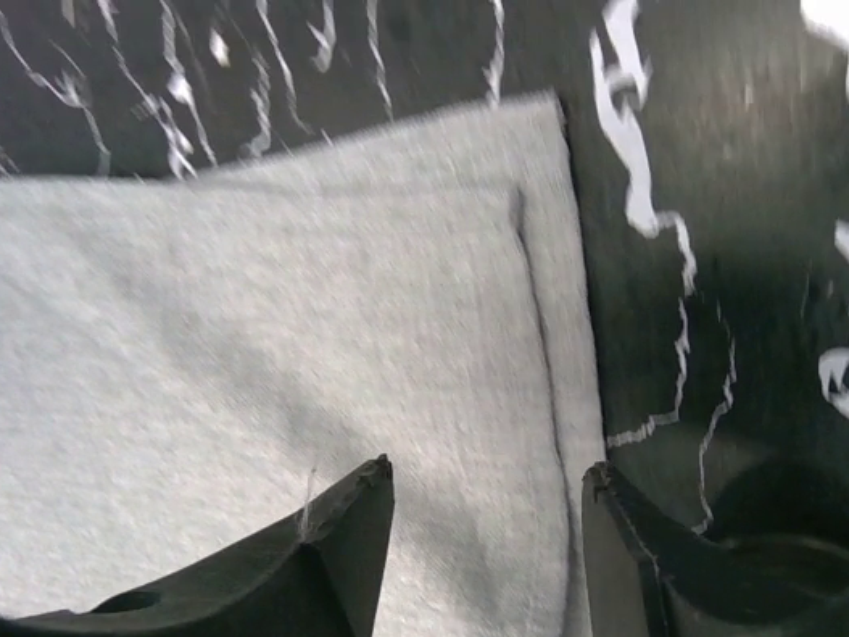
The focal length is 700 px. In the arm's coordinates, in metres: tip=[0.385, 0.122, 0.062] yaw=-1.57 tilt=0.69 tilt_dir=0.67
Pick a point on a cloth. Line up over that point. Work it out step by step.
Cloth: at (126, 347)
Where the gripper would land: (570, 401)
Offset right in the image ≈ -0.179 m
Offset up in the image ≈ -0.006 m (measured in the arm's xy plane; from this camera angle, the point appears above the landing spot)
Image right, in the arm's axes = (cos(yaw), sin(yaw)) = (cos(-1.57), sin(-1.57)) = (0.001, -1.000)
Image up, in the arm's axes = (-sin(yaw), cos(yaw)) = (1.000, 0.001)
Move = offset right × image right + offset up × image up = -0.179 × (0.001, -1.000) + (-0.006) × (1.000, 0.001) = (-0.006, 0.179) m
Goal = tip + move = (0.385, 0.122) + (-0.006, 0.179) = (0.379, 0.301) m
Length of the move = √((-0.006)² + 0.179²) = 0.179 m
Lined up to begin with (within 0.02 m)? 0.179 ≥ 0.02, so no
